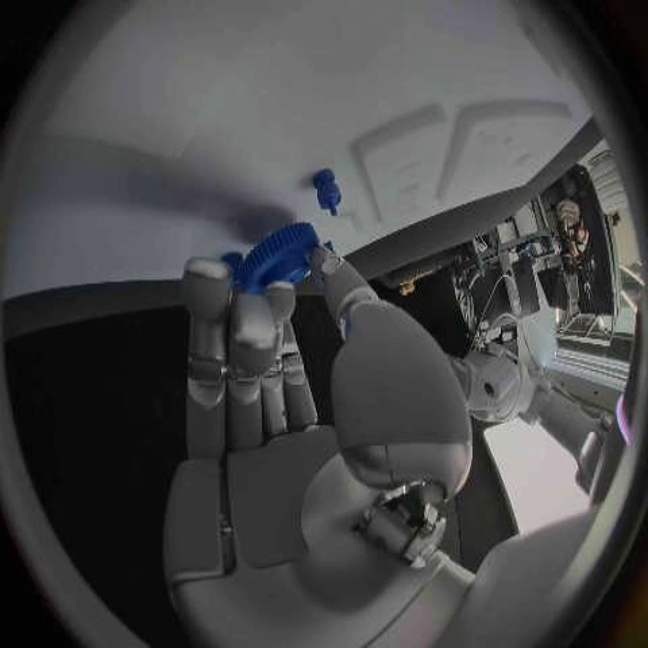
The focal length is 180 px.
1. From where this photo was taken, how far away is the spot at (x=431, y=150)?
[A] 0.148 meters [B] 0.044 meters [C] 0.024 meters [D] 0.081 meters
D
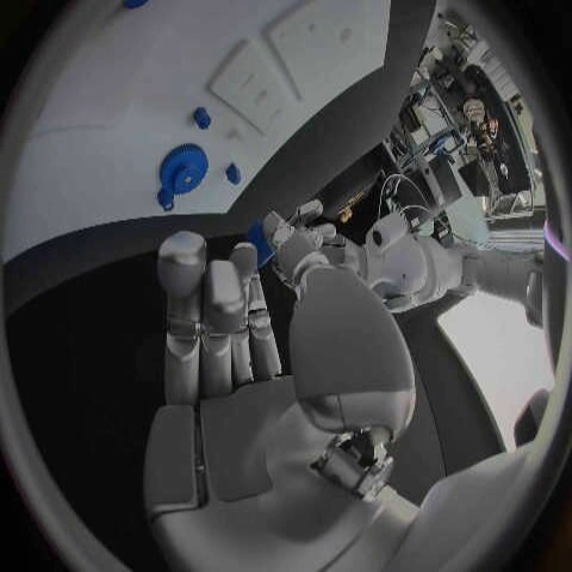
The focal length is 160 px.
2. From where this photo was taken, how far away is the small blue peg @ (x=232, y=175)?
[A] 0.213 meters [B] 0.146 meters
A
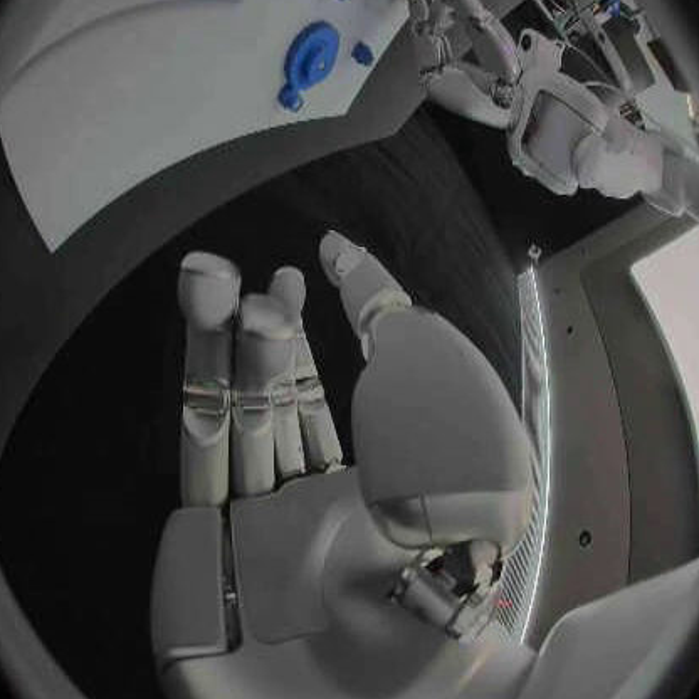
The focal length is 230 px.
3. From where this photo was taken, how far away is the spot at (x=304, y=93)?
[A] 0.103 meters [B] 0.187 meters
B
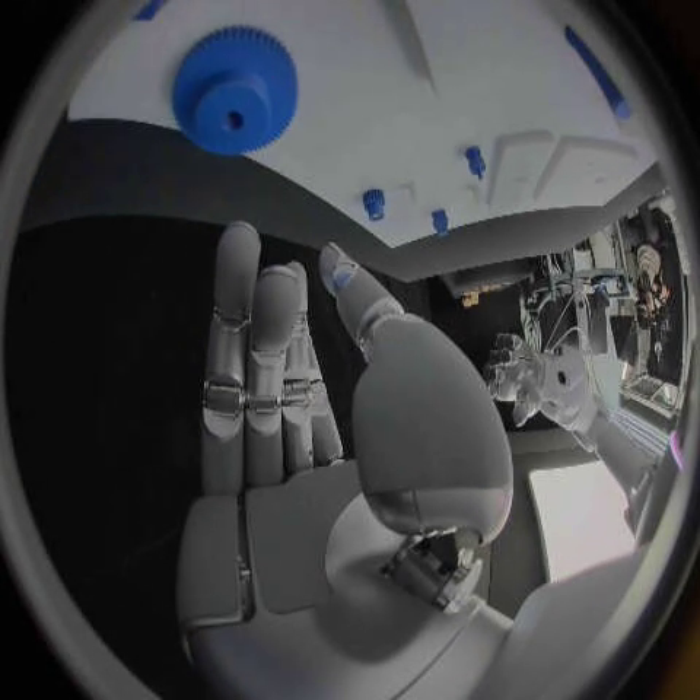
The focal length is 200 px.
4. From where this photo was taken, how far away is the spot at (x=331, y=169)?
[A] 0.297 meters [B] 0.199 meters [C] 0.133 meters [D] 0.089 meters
C
